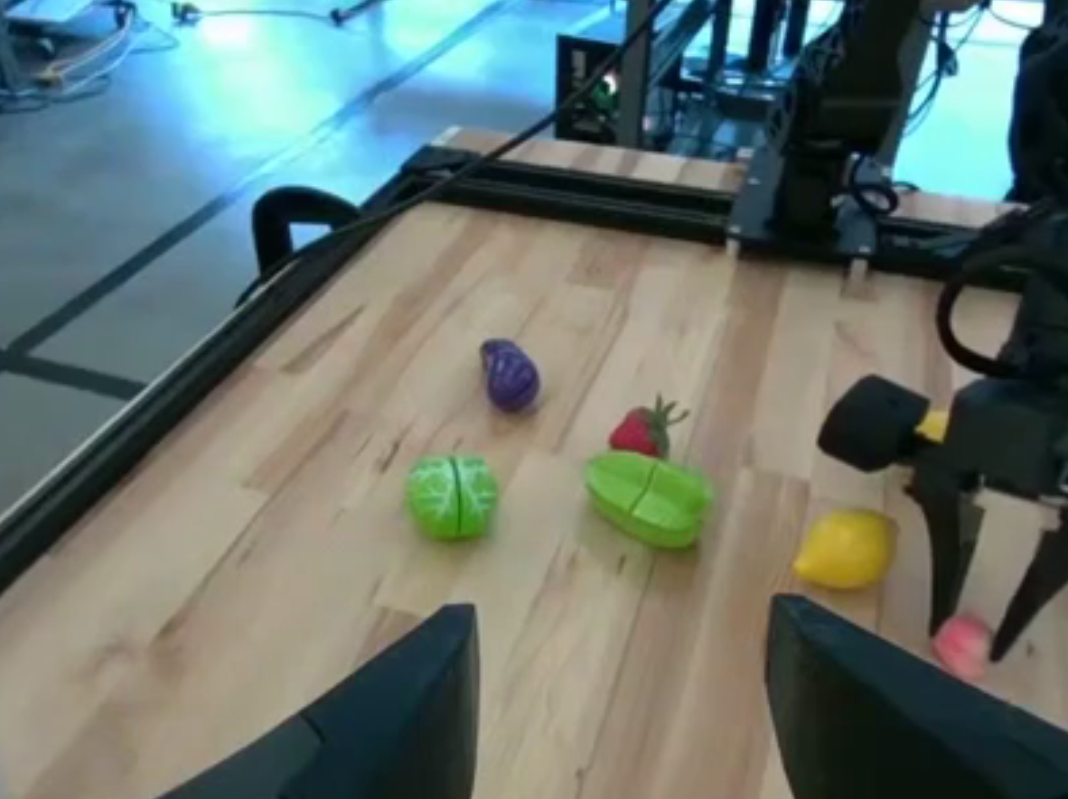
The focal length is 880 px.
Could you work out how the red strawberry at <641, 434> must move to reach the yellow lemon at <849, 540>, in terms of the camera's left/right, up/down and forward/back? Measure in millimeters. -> Right by 98 mm; down by 60 mm; back by 86 mm
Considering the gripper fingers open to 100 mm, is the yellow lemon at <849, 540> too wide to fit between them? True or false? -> False
